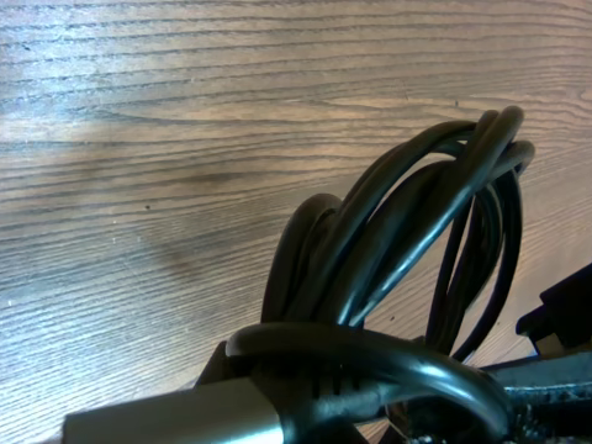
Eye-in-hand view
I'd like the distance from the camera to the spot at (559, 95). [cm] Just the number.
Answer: 50.4
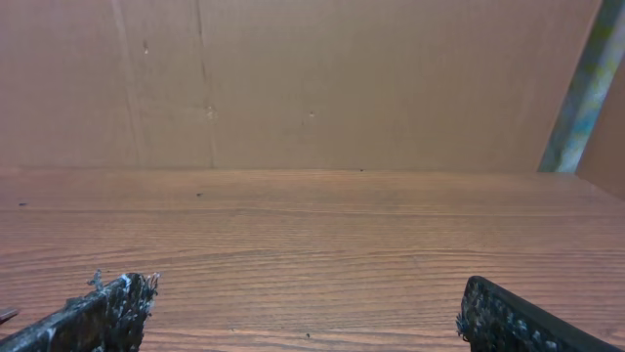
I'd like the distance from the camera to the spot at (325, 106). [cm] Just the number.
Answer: 58.8
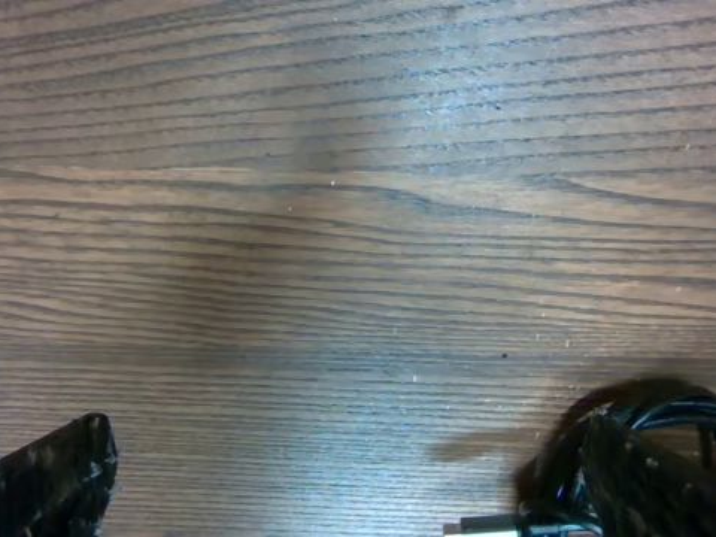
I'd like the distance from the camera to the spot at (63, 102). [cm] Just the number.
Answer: 18.1
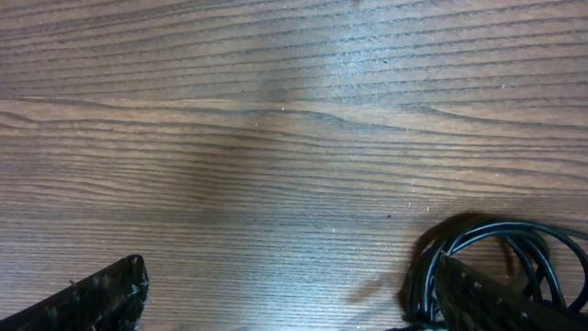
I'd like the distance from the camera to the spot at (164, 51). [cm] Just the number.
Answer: 18.0
